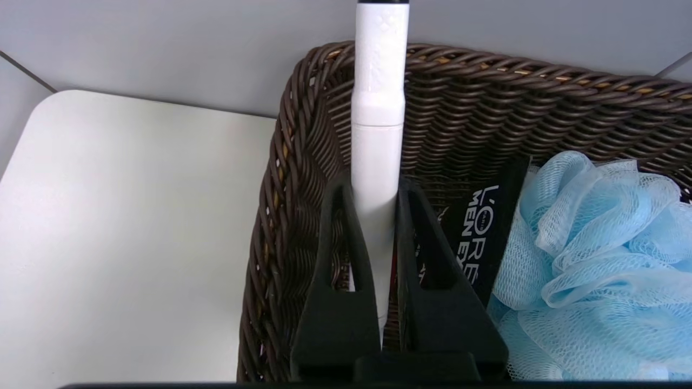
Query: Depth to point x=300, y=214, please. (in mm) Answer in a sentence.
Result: From the viewpoint of this photo, point x=300, y=214 is 164 mm away.
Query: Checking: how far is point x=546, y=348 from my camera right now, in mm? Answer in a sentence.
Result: In camera coordinates, point x=546, y=348 has a depth of 148 mm.
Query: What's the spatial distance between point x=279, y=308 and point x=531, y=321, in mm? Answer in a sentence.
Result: The distance from point x=279, y=308 to point x=531, y=321 is 110 mm.
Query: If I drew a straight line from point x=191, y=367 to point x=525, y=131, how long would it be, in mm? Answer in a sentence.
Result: The distance separating point x=191, y=367 and point x=525, y=131 is roughly 261 mm.
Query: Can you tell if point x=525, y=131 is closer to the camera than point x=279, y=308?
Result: nope
